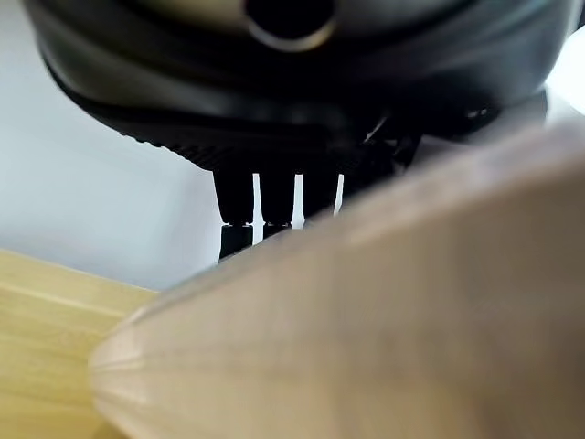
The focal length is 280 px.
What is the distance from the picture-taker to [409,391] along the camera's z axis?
6.1cm

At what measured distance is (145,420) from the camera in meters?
0.101

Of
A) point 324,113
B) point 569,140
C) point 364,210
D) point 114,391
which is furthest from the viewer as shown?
point 114,391

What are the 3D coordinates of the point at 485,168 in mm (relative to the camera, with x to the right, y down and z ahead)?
(39, -13, 61)

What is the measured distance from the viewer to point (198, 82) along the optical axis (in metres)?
0.049

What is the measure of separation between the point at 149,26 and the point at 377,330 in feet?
0.207

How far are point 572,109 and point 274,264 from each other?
160 mm

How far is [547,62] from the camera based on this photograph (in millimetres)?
43

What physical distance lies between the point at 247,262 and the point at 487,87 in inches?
2.90

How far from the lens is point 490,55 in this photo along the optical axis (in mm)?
42

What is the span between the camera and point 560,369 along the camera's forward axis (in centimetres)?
5.5

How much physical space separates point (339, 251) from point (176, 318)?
69mm

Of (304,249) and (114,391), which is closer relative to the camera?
(304,249)

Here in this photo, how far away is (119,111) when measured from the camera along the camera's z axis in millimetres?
55

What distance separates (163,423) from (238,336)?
0.165 ft

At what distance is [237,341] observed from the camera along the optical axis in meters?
0.075

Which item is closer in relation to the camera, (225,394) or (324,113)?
(324,113)

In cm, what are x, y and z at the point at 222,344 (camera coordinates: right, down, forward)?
(-2.4, 3.3, 7.9)

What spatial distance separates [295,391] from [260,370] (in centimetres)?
1.1

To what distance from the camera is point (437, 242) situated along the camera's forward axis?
0.051 meters

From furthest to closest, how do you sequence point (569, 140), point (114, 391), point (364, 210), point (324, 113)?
1. point (114, 391)
2. point (569, 140)
3. point (364, 210)
4. point (324, 113)

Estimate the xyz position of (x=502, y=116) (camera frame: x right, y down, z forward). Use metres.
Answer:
(0.036, -0.021, 0.051)

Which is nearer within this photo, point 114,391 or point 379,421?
point 379,421
